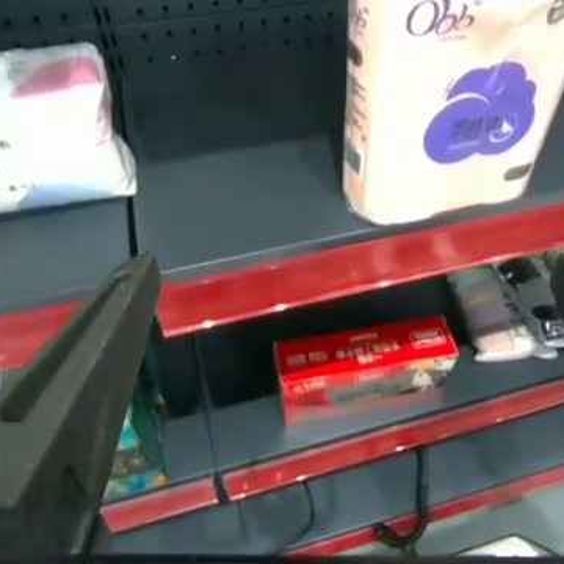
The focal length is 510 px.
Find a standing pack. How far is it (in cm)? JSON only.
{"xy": [462, 102], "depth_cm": 33.7}
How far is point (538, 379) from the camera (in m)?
0.79
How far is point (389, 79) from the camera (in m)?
0.32
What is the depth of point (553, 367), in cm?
80.7
